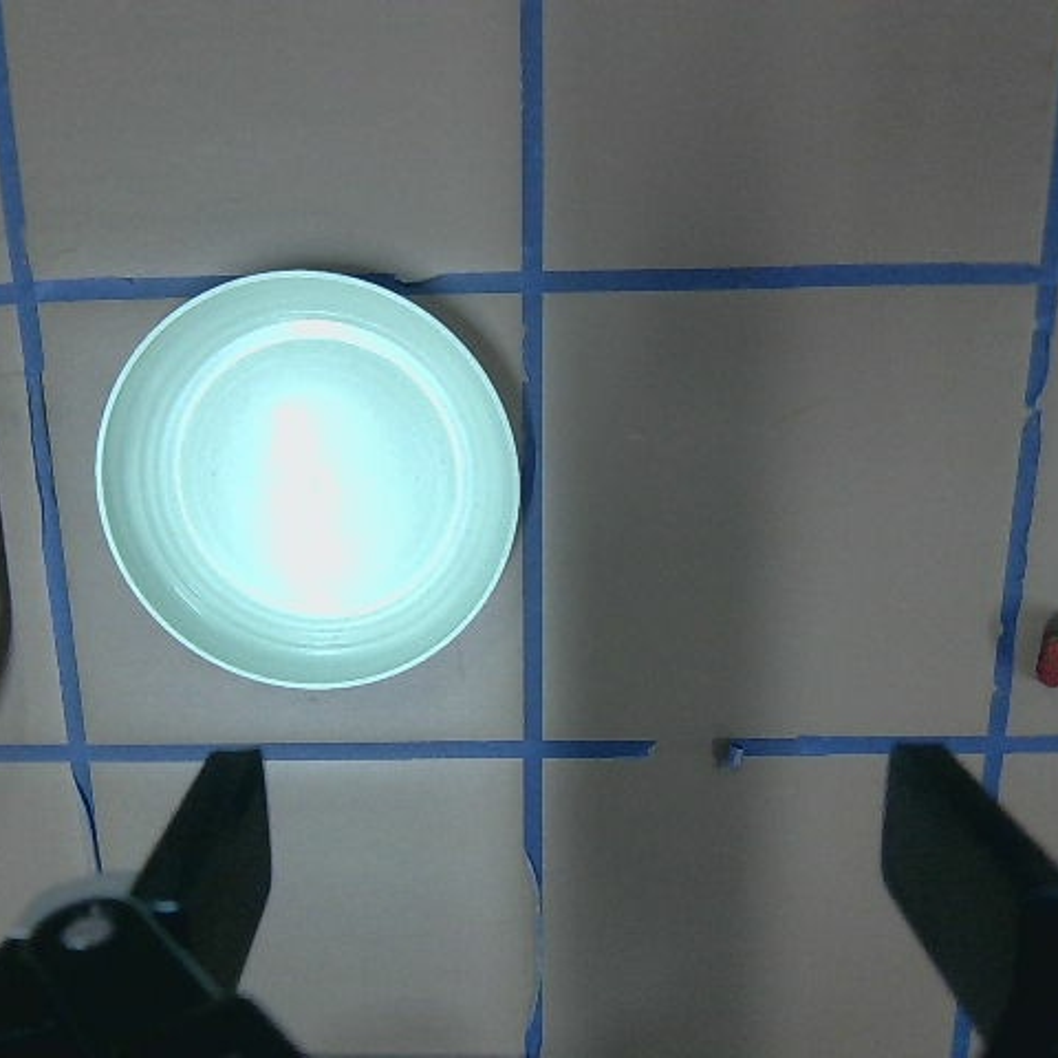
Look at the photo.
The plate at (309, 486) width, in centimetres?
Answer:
19.5 cm
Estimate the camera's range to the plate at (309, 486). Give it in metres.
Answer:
0.493 m
